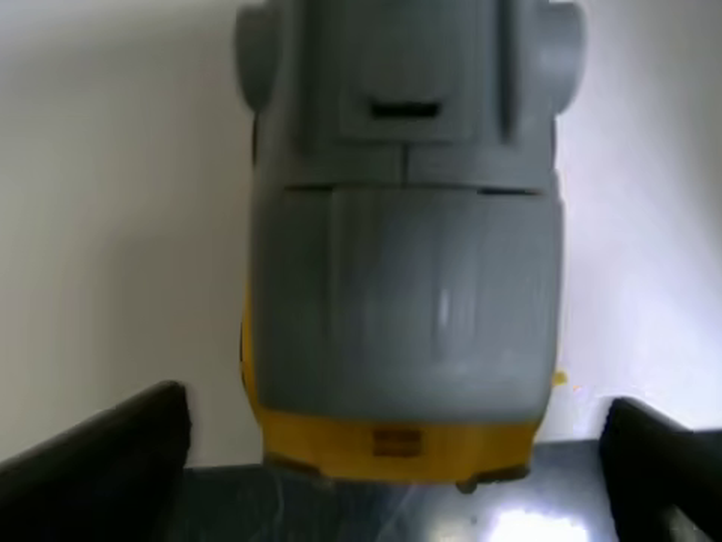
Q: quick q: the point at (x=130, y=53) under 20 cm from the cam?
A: Yes.
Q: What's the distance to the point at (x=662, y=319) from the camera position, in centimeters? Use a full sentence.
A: From the lens, the point at (x=662, y=319) is about 11.9 cm away.
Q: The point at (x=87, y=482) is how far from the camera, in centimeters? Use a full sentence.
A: The point at (x=87, y=482) lies at roughly 6.8 cm from the camera.
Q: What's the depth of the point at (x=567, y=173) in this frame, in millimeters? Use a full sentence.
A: The point at (x=567, y=173) appears at a camera distance of 125 mm.
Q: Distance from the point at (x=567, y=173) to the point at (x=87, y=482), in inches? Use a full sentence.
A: As the crow flies, the point at (x=87, y=482) to the point at (x=567, y=173) is 4.7 in.
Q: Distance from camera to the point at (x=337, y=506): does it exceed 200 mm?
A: No.
